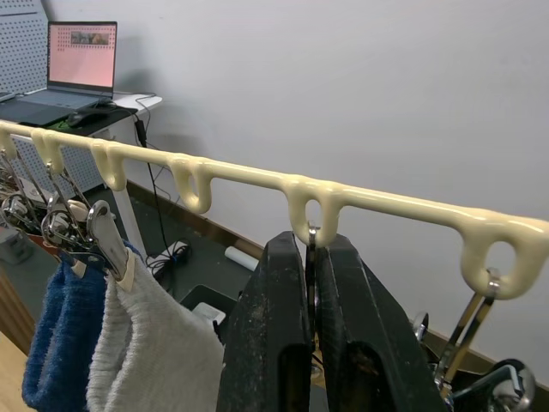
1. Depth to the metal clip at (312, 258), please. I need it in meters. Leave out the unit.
0.085
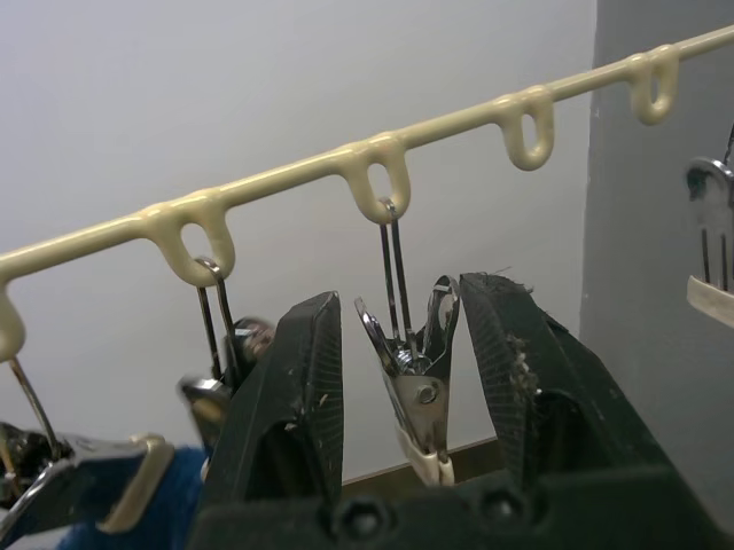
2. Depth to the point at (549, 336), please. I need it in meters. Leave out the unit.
0.075
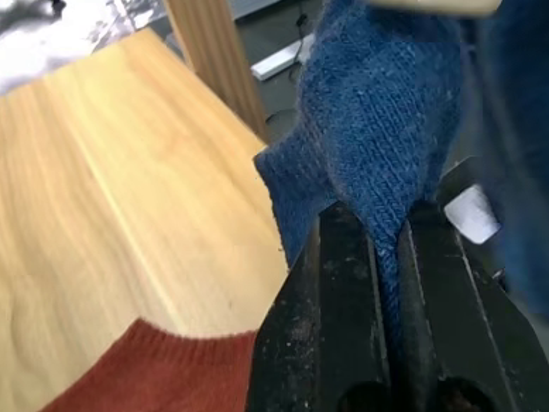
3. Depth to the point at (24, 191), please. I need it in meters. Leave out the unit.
0.400
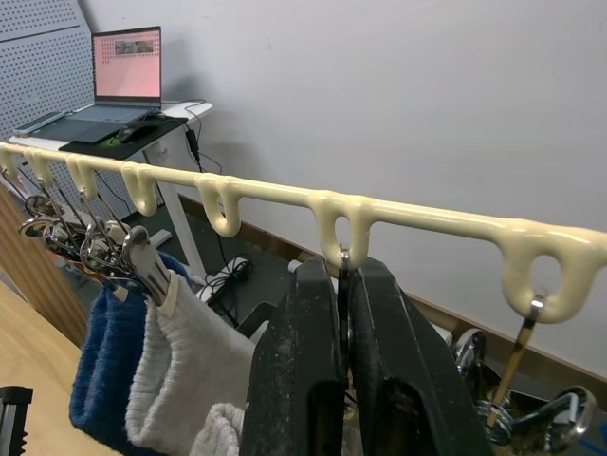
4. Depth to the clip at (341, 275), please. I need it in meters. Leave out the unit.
0.088
